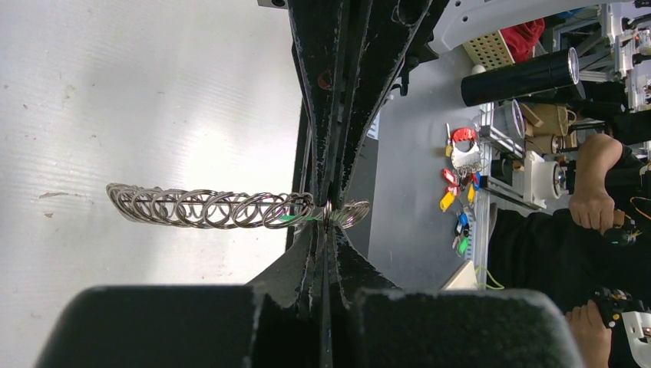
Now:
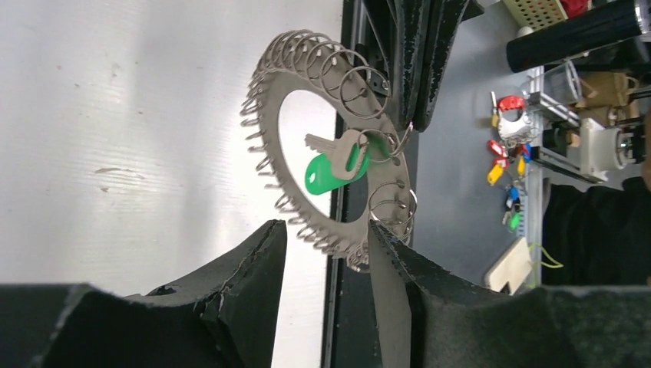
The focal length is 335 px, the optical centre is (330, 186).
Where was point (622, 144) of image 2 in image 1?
[559, 176]
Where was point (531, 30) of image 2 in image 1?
[483, 69]
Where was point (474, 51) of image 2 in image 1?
[431, 86]
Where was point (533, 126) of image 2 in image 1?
[483, 156]
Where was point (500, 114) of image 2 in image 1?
[454, 145]
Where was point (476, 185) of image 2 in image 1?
[429, 211]
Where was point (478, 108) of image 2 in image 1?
[434, 138]
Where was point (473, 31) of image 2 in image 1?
[432, 67]
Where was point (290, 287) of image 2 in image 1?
hidden
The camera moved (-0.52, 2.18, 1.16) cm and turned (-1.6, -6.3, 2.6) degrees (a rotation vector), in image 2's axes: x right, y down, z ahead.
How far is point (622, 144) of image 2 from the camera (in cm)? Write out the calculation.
In image 1: (559, 176)
Lens distortion: small
With the camera's turn undone = (559, 176) rotated by (1.6, 6.3, -2.6) degrees = (617, 153)
Shift in y = 153 − 144 = 9 px, too small to triangulate
Depth by eye ≈ 82.9 cm
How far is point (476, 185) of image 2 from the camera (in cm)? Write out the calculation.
In image 1: (429, 211)
Lens distortion: small
With the camera's turn undone = (429, 211) rotated by (1.6, 6.3, -2.6) degrees = (471, 197)
Shift in y = 197 − 185 = 12 px
Pixels from centre = 197 − 186 = 11 px
Depth = (focal length × move down − pixels from centre × move ahead) ÷ shift = (335 × 2.18 − 11 × 1.16) ÷ 12 = (730.3 − 12.76) ÷ 12 = 717.54 ÷ 12 = 59.8 cm
